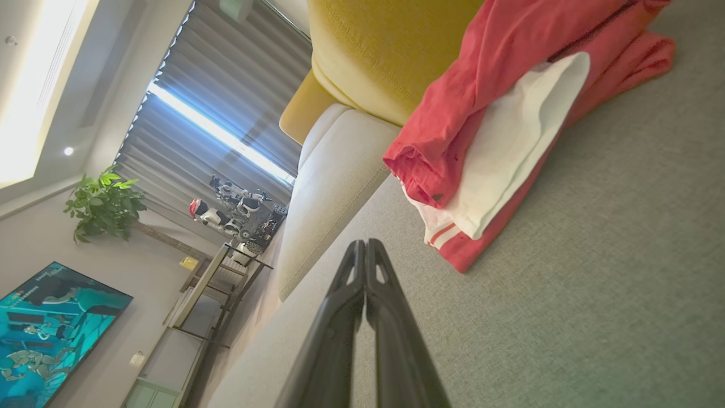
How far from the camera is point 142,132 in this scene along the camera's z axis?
10.957 feet

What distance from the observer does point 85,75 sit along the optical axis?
97.62 inches

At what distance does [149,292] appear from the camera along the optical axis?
2688 mm

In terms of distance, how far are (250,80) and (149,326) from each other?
2837 mm

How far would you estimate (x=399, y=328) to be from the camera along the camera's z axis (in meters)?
0.066

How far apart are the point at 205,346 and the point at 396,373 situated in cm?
292.5

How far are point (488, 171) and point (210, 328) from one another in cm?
283.3

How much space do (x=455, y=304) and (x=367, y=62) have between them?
0.474 m

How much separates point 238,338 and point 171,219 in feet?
8.127

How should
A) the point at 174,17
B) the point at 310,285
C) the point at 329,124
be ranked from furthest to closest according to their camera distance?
the point at 174,17, the point at 329,124, the point at 310,285

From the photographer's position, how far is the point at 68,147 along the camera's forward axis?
276.5cm

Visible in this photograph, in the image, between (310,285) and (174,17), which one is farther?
(174,17)

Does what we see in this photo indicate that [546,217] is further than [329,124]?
No

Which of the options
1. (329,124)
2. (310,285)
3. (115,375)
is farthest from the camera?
(115,375)

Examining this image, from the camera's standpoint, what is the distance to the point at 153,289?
2727 millimetres

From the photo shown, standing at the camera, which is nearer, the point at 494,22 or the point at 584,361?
the point at 584,361

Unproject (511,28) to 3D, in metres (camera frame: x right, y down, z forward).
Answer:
(0.103, -0.138, 0.190)

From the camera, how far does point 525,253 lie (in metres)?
0.171

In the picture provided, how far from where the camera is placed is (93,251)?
8.565ft

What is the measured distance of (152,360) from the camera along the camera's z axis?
202.8 centimetres

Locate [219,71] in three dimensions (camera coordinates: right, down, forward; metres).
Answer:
(-1.682, -1.819, 3.213)

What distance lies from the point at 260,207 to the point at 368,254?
3.621 meters

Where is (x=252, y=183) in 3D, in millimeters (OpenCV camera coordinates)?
(-1499, -587, 3784)
